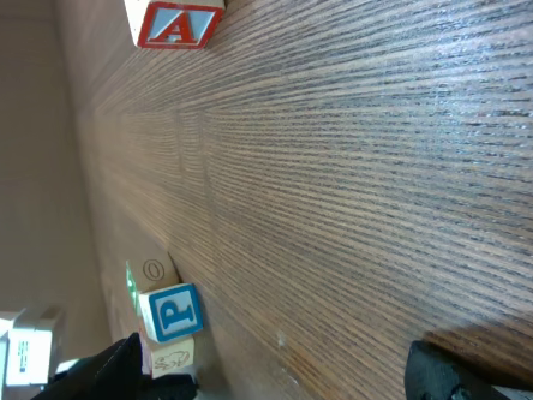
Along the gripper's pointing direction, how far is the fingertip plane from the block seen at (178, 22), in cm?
9.1 cm
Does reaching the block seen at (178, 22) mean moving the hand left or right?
left
